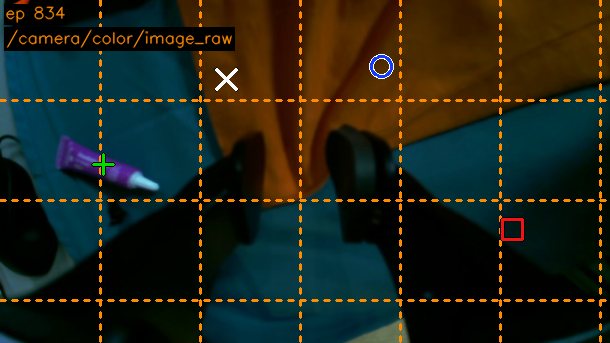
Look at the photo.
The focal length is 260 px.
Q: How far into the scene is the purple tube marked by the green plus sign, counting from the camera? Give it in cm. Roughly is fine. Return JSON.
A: {"value_cm": 18}
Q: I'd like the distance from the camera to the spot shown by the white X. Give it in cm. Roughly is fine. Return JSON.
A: {"value_cm": 16}
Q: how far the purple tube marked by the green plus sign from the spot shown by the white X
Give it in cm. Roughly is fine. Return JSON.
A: {"value_cm": 11}
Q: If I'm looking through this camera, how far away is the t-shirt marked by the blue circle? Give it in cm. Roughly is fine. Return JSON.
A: {"value_cm": 15}
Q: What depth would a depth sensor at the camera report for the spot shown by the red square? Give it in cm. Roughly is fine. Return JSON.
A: {"value_cm": 16}
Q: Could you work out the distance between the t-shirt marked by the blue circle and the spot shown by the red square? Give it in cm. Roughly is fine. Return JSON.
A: {"value_cm": 13}
